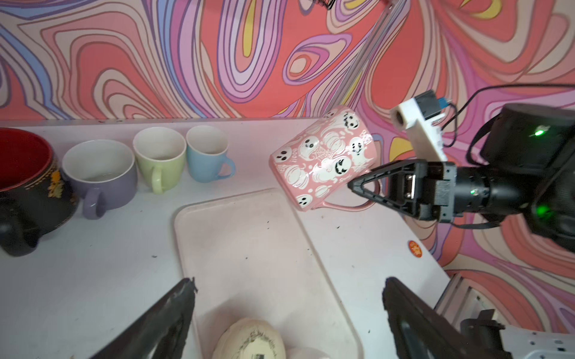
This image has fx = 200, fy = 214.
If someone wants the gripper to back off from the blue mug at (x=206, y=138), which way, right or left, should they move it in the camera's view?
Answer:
right
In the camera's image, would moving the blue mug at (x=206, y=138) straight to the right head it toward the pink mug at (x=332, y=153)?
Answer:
yes
